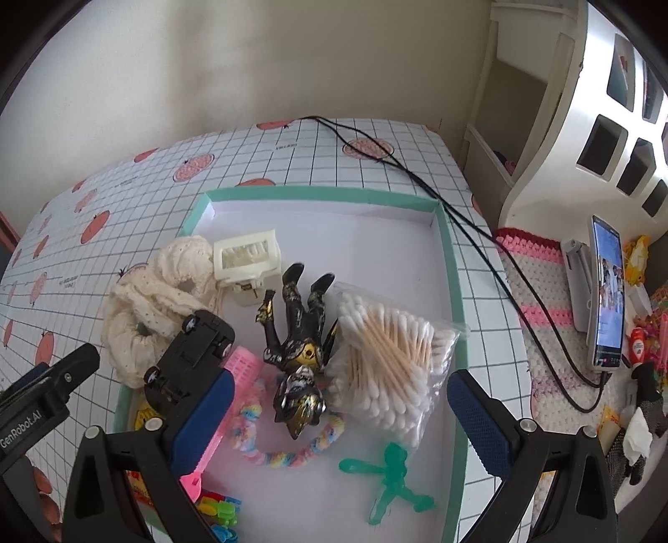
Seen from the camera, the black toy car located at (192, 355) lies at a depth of 5.3 in.
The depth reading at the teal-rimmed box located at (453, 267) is 7.0 in.
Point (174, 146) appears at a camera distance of 14.2 in.
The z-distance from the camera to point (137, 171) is 13.0 in.
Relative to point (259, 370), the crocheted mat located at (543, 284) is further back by 2.4 in.
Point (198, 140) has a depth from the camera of 14.0 in.
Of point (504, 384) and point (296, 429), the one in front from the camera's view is point (296, 429).
